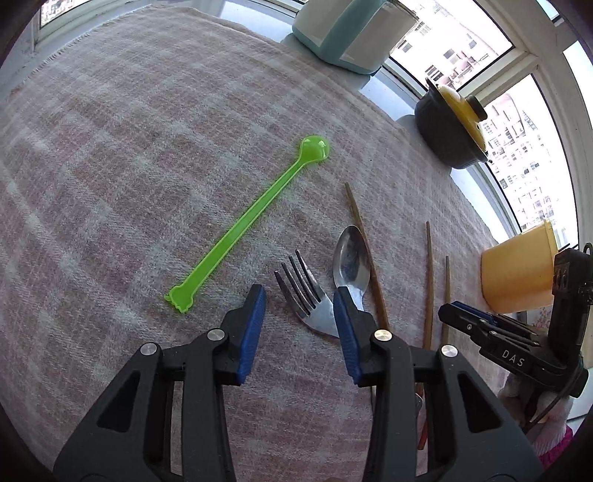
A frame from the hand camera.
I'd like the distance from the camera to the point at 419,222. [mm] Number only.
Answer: 217
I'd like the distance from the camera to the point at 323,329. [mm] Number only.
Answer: 133
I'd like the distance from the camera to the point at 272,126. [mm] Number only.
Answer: 171
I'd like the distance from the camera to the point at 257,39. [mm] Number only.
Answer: 217
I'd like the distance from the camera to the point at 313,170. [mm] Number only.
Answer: 174
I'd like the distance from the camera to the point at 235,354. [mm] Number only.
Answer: 71
